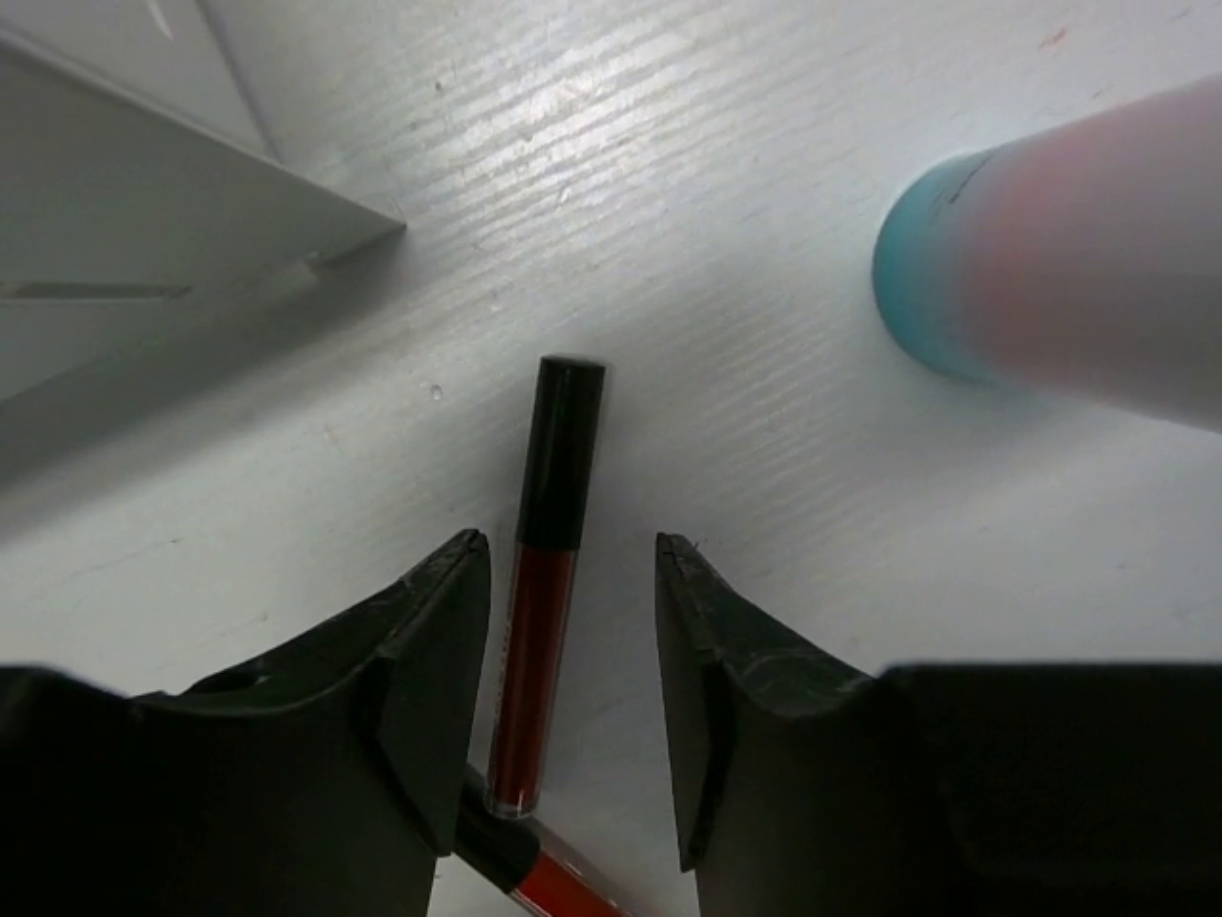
Q: how wide the red-and-black tube at (566, 392) is?
A: Maybe 0.5 inches.
Q: Please tell me the depth of the red-and-black tube at (566, 392) as seen from the camera.
A: 5.9 inches, roughly.
